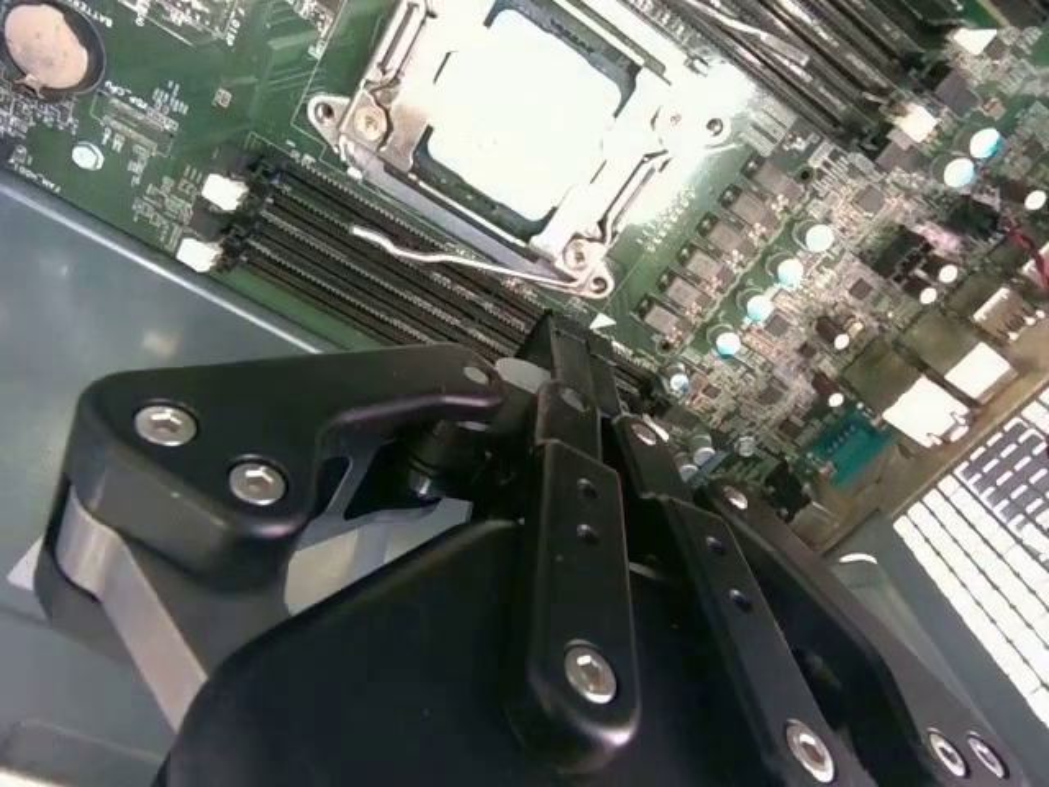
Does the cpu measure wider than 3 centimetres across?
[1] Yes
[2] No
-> 1
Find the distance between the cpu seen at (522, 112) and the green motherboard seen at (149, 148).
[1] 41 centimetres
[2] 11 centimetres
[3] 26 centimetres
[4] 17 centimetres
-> 2
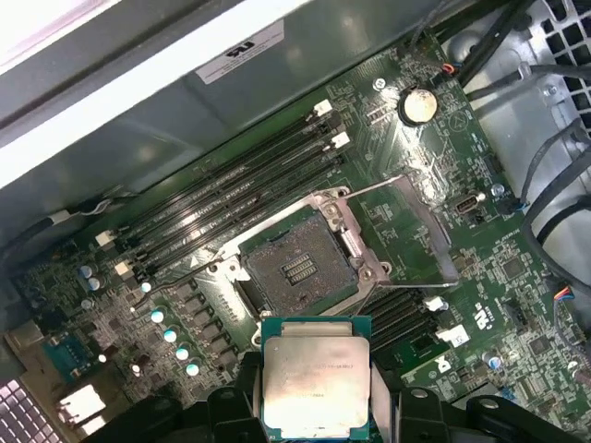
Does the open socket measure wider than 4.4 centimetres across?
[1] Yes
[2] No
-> 1
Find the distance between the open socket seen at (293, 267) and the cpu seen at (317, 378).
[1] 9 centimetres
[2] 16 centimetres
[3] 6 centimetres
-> 1
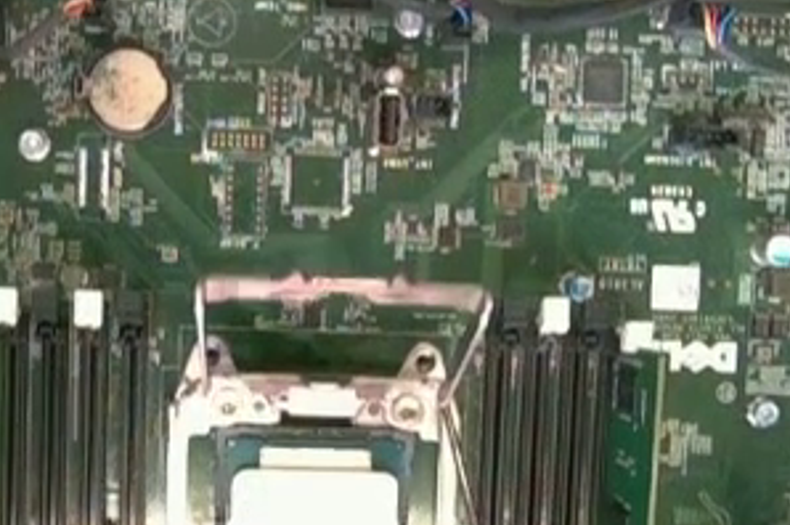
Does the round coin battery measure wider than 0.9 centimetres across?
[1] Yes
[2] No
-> 1
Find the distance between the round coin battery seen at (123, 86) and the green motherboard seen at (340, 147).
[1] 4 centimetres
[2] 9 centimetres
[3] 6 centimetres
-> 3
